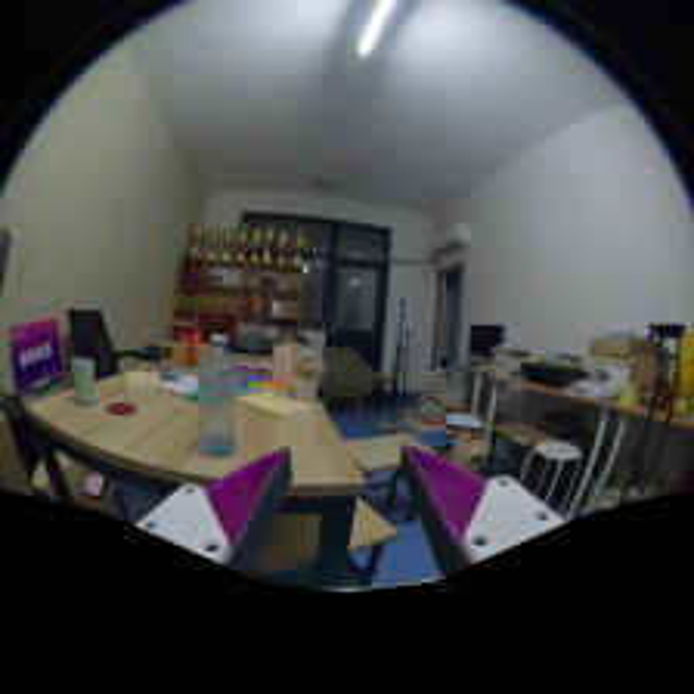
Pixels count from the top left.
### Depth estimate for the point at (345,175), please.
I'd say 309.4 cm.

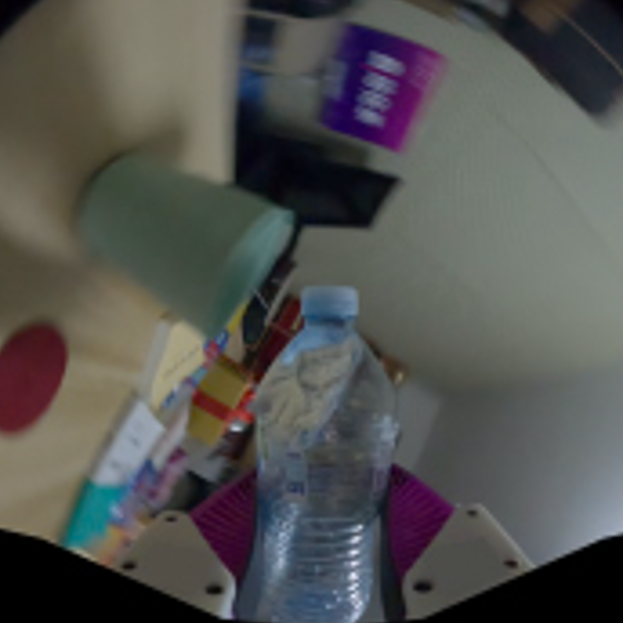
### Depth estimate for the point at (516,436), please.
I'd say 217.6 cm.

